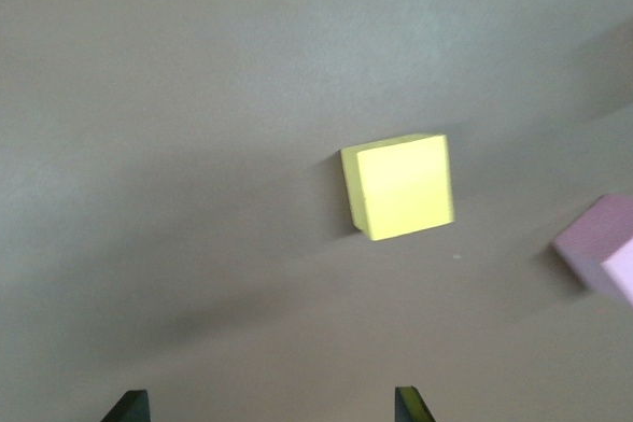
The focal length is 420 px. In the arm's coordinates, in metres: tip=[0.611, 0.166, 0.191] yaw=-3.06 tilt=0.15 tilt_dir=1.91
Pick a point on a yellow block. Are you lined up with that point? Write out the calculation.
Yellow block: pixel (397, 178)
Spot straight below the gripper: (276, 252)
Offset right in the image: about 0.084 m
Offset up in the image: about 0.066 m
Image right, in the arm's axes = (cos(yaw), sin(yaw)) = (cos(-3.06), sin(-3.06)) = (-0.997, -0.082)
Image up, in the arm's axes = (-sin(yaw), cos(yaw)) = (0.082, -0.997)
Move = offset right * image right + offset up * image up = 0.084 * (-0.997, -0.082) + 0.066 * (0.082, -0.997) = (-0.078, -0.073) m
Target = tip + move = (0.611, 0.166) + (-0.078, -0.073) = (0.533, 0.093) m
Length of the move = sqrt((-0.078)^2 + (-0.073)^2) = 0.107 m
Lined up (within 0.02 m)? 0.107 >= 0.02, so no
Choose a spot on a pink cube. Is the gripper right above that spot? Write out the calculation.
Pink cube: pixel (601, 245)
Spot straight below the gripper: (276, 252)
Offset right in the image: about 0.252 m
Offset up in the image: about 0.010 m
Image right, in the arm's axes = (cos(yaw), sin(yaw)) = (cos(-3.06), sin(-3.06)) = (-0.997, -0.082)
Image up, in the arm's axes = (-sin(yaw), cos(yaw)) = (0.082, -0.997)
Move = offset right * image right + offset up * image up = 0.252 * (-0.997, -0.082) + 0.010 * (0.082, -0.997) = (-0.250, -0.031) m
Target = tip + move = (0.611, 0.166) + (-0.250, -0.031) = (0.361, 0.135) m
Length of the move = sqrt((-0.250)^2 + (-0.031)^2) = 0.252 m
Lined up (within 0.02 m)? 0.252 >= 0.02, so no
